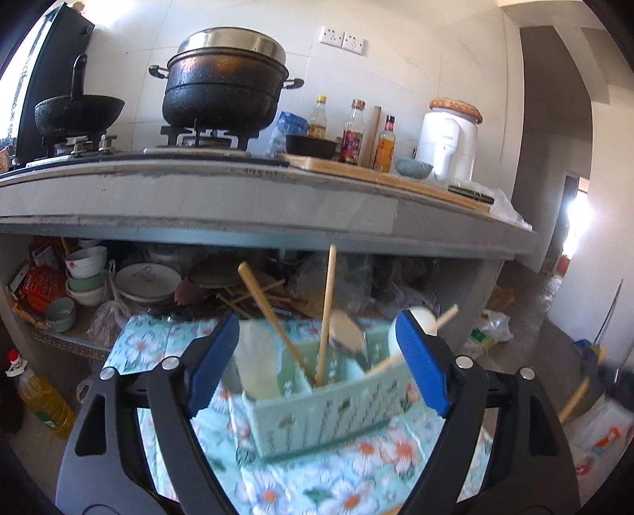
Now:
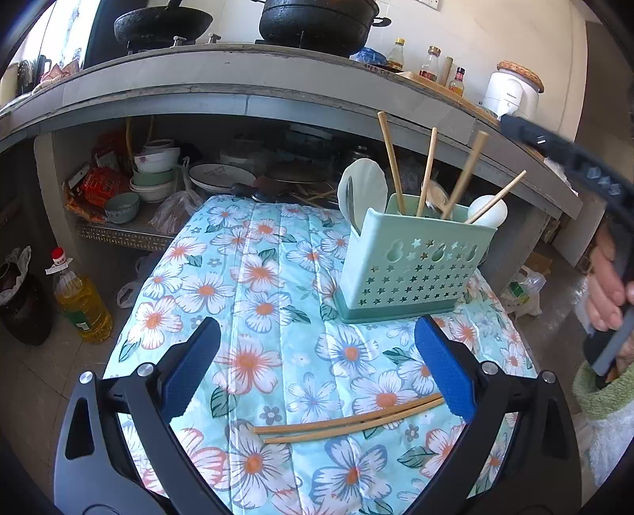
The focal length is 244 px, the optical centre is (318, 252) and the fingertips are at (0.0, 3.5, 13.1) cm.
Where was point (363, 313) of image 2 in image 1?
[279, 456]
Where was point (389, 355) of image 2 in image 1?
[308, 495]
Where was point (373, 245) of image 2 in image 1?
[256, 423]
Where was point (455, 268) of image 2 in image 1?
[375, 402]
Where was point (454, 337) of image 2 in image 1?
[385, 462]
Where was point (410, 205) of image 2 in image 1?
[309, 352]
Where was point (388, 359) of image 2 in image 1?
[307, 499]
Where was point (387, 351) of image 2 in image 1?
[307, 491]
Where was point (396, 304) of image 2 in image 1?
[313, 443]
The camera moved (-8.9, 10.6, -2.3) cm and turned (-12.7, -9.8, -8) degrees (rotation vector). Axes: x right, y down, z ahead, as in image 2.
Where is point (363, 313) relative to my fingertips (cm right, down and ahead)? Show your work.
Match in image 1: (279, 456)
Lens distortion: too large to triangulate
Depth by eye ~ 27.9 cm
Right of the camera ~ 5.3 cm
Down from the camera ~ 7.2 cm
From the fingertips = (right, down, depth) - fingertips = (5.3, 7.2, 27.9) - (0.0, 3.5, 13.1) = (5.3, 3.7, 14.8) cm
Between the fingers? no
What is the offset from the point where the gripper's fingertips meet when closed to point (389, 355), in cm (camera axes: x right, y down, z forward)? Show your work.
Match in image 1: (308, 495)
Lens distortion: too large to triangulate
Depth by eye ~ 24.1 cm
Right of the camera ~ 7.7 cm
Down from the camera ~ 11.3 cm
From the fingertips = (right, down, depth) - fingertips = (7.7, 11.3, 24.1) - (0.0, 3.5, 13.1) = (7.7, 7.8, 11.0) cm
Between the fingers? no
